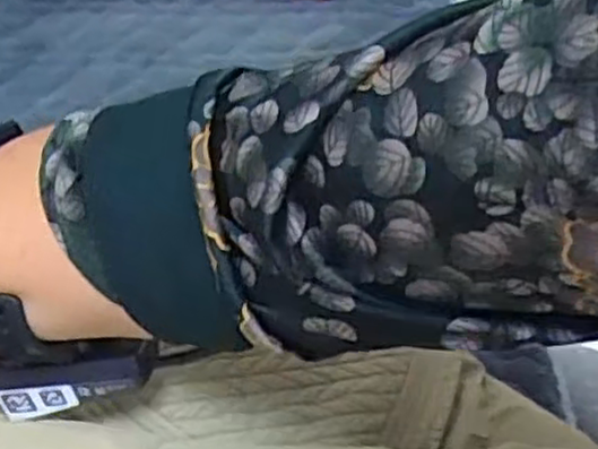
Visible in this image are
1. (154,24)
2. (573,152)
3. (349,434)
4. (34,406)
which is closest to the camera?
(573,152)

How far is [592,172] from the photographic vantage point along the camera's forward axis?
0.640ft

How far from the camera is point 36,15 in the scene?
2.148 ft

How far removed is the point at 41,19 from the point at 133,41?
83 mm

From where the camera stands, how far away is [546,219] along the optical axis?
20.7 cm

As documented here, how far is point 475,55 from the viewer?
8.27 inches

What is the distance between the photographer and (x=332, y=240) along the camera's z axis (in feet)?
0.784

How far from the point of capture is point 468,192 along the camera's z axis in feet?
0.692

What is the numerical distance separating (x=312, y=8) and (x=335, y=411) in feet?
1.315

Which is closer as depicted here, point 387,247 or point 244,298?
point 387,247

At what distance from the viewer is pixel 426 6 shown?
2.365ft

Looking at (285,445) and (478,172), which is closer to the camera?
(478,172)

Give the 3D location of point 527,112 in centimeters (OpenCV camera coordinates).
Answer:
(5.3, -2.7, 19.9)

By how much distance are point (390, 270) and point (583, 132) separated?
0.067 meters

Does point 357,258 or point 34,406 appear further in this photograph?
point 34,406

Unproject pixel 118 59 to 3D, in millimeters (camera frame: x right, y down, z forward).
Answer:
(-141, -129, 624)

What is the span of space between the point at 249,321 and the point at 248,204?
4.7cm

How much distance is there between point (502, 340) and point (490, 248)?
0.139ft

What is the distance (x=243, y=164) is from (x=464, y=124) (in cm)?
6.7

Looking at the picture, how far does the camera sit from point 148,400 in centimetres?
37.7

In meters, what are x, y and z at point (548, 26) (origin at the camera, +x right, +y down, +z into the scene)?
(0.059, -0.047, 0.201)

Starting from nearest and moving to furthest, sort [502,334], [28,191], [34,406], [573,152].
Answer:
1. [573,152]
2. [502,334]
3. [28,191]
4. [34,406]

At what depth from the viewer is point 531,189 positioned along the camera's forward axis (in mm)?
204
